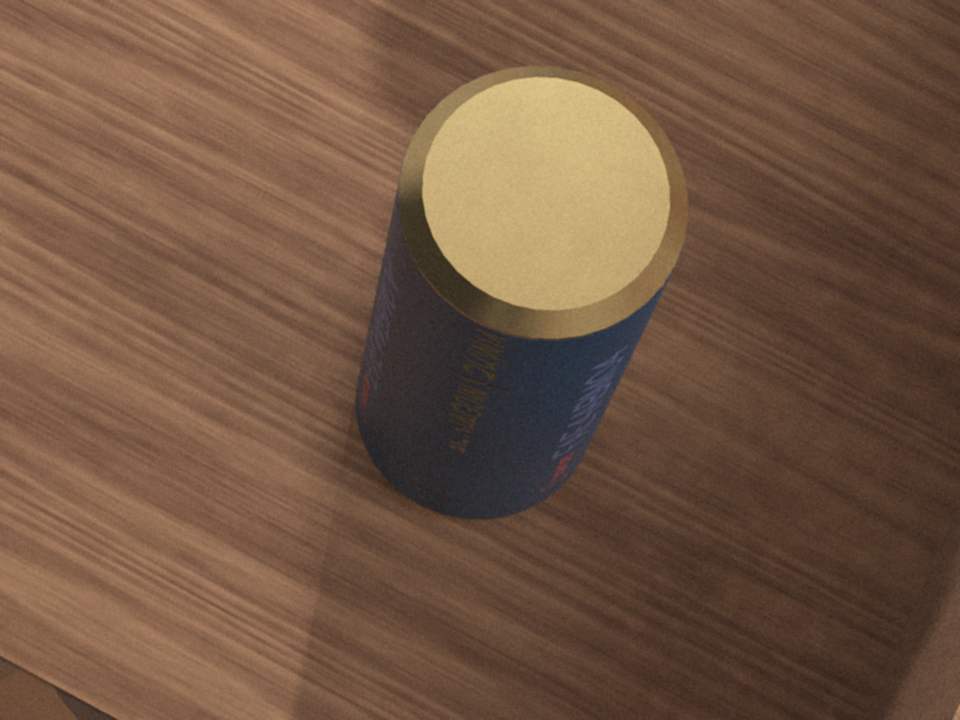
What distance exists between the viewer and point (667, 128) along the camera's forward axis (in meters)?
0.690

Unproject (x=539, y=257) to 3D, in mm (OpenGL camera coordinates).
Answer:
(11, 18, -533)

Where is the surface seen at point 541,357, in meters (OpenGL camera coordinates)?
(0.011, 0.000, -0.543)

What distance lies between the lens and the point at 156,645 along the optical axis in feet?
2.101

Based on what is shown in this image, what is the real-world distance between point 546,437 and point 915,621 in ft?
0.337

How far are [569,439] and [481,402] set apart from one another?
0.040 m

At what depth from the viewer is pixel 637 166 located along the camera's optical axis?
0.541m

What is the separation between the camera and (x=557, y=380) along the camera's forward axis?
55.8 centimetres

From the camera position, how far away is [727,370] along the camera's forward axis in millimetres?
673

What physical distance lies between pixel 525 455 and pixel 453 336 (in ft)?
0.214

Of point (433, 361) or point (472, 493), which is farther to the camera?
point (472, 493)

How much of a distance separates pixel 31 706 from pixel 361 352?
4.20 inches

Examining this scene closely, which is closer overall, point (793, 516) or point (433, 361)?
point (433, 361)

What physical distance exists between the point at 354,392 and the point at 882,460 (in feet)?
0.392

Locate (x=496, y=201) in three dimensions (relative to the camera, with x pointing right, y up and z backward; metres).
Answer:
(0.003, 0.028, -0.536)

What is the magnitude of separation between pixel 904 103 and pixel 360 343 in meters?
0.142

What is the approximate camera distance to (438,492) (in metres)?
0.637

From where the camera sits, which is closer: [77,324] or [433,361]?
[433,361]

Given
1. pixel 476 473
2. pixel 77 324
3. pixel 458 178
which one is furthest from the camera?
pixel 77 324

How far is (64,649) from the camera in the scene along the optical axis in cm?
63.8

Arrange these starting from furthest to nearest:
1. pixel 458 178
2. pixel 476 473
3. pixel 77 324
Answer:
1. pixel 77 324
2. pixel 476 473
3. pixel 458 178

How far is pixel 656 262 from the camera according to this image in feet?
1.759

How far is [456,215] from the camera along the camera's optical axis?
21.03 inches
